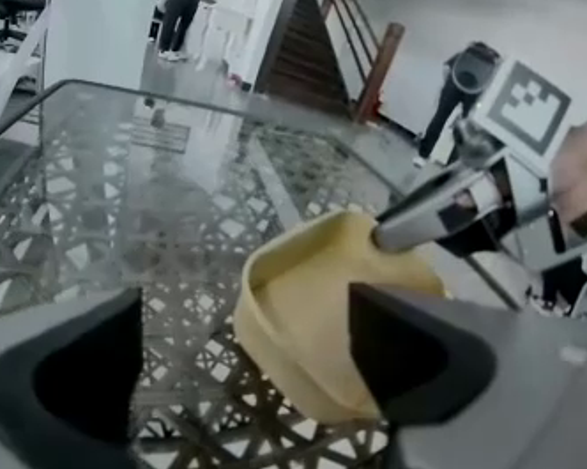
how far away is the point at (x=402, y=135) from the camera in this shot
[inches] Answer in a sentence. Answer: From the viewpoint of this photo, the point at (x=402, y=135) is 146.8 in away.
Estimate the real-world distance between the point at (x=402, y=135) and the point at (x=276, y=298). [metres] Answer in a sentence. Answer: Measured in 3D, the distance from the point at (x=402, y=135) to the point at (x=276, y=298) is 4.152 m.
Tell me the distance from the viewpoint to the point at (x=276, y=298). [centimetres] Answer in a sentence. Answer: The range from the camera to the point at (x=276, y=298) is 20.0 cm.
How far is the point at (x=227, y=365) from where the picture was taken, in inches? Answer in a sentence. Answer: The point at (x=227, y=365) appears at a camera distance of 6.6 in.
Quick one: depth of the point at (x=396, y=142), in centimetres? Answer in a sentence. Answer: The estimated depth of the point at (x=396, y=142) from the camera is 319.1 cm.
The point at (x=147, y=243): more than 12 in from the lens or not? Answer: Nope.
